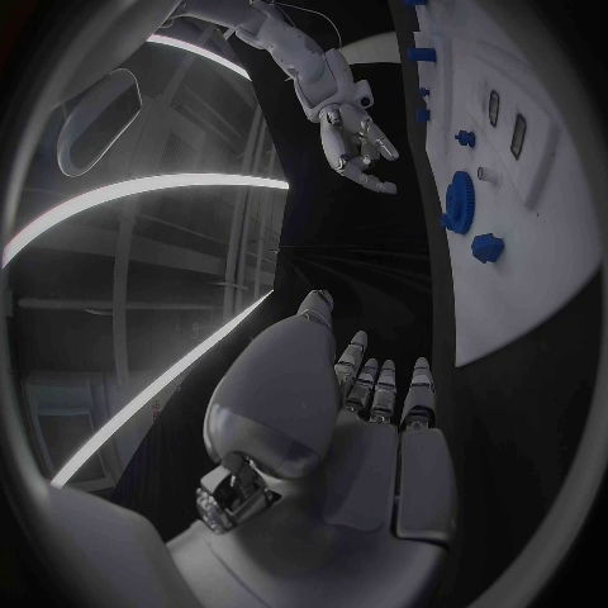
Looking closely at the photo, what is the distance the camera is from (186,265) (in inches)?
65.69

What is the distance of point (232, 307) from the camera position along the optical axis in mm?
2102

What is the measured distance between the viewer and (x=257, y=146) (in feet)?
7.105

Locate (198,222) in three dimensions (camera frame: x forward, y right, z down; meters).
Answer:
(1.790, -1.325, -0.809)

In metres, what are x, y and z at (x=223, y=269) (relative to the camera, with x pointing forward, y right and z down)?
(2.047, -1.057, -0.365)

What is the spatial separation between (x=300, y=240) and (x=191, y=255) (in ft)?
4.218

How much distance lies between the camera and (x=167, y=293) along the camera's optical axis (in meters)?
1.574

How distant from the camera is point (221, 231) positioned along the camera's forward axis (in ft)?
6.757

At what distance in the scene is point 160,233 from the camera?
1435 mm

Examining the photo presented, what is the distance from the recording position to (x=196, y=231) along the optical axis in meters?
1.794

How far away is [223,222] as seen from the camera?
2.069 metres

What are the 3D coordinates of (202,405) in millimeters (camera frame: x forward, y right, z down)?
(714, -518, 401)

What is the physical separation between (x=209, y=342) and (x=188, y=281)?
81.2 cm

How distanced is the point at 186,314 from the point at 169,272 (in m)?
0.468

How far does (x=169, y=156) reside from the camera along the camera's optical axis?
127.8 cm
